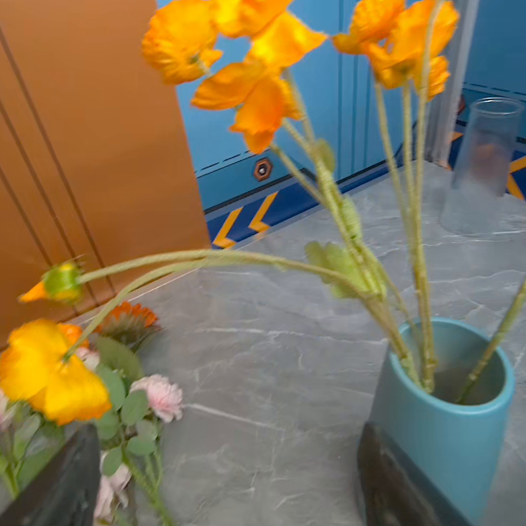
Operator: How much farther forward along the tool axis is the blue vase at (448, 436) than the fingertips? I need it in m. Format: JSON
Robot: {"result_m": 0.085}
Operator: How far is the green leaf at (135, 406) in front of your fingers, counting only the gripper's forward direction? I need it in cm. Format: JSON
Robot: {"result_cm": 24.1}
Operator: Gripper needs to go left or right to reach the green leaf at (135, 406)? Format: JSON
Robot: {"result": "left"}
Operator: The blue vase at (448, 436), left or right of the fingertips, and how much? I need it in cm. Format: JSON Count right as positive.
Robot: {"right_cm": 13.5}
